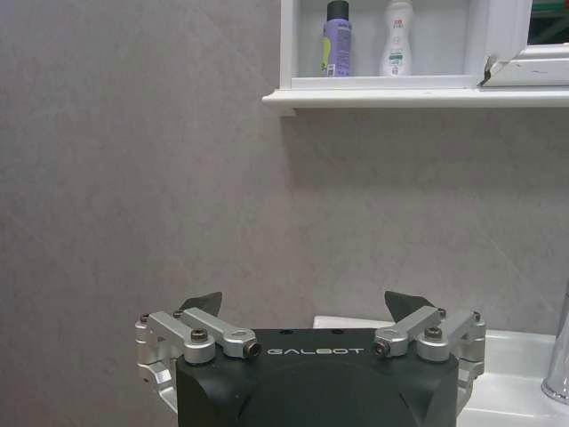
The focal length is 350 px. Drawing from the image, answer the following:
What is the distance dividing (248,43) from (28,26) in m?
0.45

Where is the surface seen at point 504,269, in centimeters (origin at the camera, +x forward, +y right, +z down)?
(59.7, 37.5, 8.7)

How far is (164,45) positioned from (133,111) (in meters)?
0.14

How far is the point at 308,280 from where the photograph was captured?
2.177ft

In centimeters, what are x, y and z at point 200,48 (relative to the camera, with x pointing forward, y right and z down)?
(63.7, -15.8, -31.3)

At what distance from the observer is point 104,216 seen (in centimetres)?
72.0

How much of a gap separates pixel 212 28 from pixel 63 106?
13.62 inches

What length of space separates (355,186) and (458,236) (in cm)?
19.7

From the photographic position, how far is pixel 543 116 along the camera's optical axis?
1.814 feet

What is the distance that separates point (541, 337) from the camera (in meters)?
0.60

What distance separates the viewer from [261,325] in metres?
0.70

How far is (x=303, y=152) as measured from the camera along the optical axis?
63.0cm

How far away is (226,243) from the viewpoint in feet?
2.24

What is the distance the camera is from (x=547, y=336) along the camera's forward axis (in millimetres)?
598

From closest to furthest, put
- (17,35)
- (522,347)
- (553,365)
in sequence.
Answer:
(553,365) → (522,347) → (17,35)

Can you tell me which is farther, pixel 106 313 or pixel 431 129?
pixel 106 313

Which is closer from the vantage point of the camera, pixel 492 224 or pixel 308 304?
pixel 492 224

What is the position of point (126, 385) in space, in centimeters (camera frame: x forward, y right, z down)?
(77.7, -35.9, 37.3)

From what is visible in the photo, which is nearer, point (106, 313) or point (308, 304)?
point (308, 304)

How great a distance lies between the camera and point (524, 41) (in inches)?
17.54

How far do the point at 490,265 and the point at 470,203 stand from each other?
0.11m

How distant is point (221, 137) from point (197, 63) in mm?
142

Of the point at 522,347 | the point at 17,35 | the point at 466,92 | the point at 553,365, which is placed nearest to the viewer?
the point at 466,92
